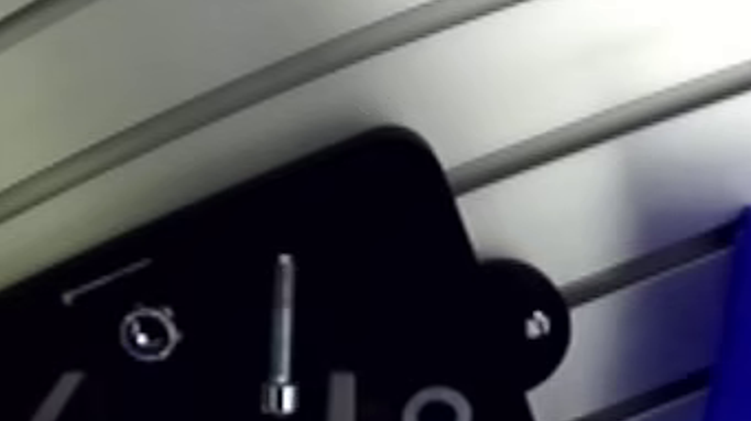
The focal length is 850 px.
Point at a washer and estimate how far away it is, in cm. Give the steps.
Position in the image: (437, 415)
Endpoints: (401, 417), (472, 417)
Size in the image = 472 - 401 = 71 px
True size ≈ 2.3 cm
Distance from the camera = focal length * true size / size in the image = 850 * 2.3 / 71 = 27.5 cm
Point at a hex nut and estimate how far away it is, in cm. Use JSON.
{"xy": [144, 331], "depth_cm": 26.1}
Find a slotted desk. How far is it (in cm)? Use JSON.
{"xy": [622, 60], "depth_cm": 24.1}
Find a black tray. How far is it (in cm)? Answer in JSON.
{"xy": [382, 217], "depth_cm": 24.8}
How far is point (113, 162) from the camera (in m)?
0.258
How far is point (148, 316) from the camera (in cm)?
25.8
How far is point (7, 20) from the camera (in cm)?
24.0
